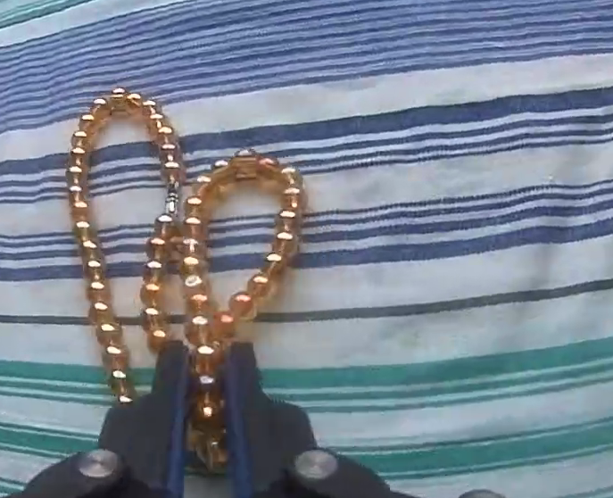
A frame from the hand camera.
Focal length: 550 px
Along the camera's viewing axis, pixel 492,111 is 14.6 centimeters out.
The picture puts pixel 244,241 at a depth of 14.3 centimeters.
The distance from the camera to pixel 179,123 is 16.3 centimeters.
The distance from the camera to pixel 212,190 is 14.9 centimeters.
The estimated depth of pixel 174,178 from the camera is 15.3 centimeters.
